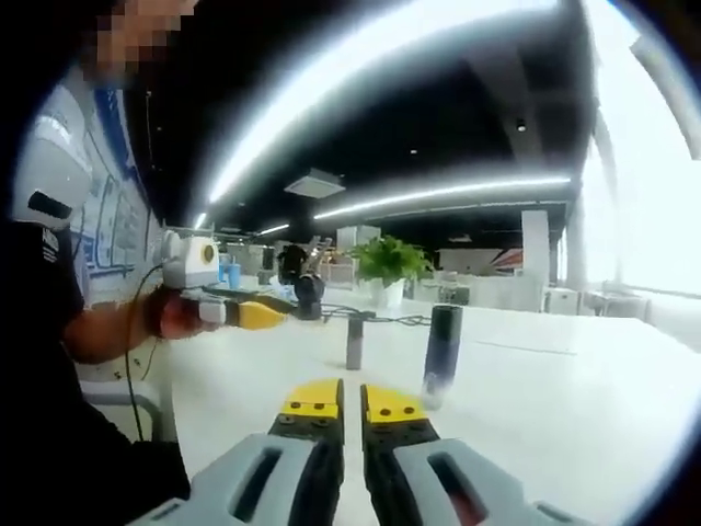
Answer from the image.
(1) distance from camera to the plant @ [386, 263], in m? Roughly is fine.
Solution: Looks like 0.96 m.
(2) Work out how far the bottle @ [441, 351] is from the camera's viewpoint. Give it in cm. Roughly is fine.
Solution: Somewhere near 23 cm.
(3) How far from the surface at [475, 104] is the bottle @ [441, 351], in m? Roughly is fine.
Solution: Approximately 2.76 m.
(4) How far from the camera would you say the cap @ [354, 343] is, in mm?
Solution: 345 mm from the camera.
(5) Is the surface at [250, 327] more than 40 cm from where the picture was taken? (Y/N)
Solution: N.
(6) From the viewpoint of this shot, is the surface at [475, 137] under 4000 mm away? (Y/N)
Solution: Y.
